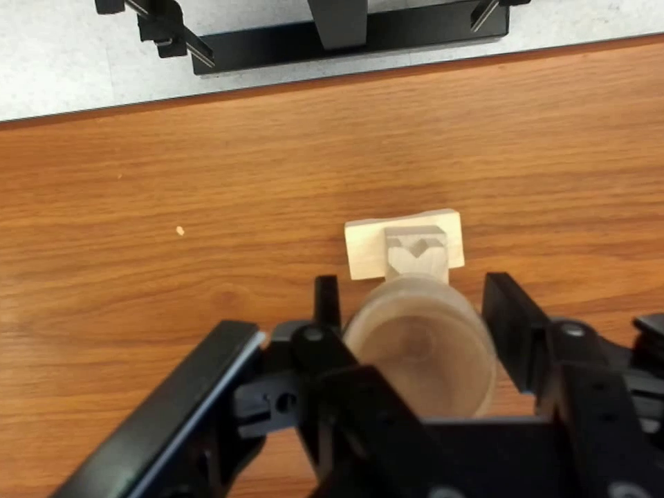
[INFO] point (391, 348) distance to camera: 6.3 inches.
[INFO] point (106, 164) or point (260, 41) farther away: Point (260, 41).
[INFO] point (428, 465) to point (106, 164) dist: 11.4 inches.
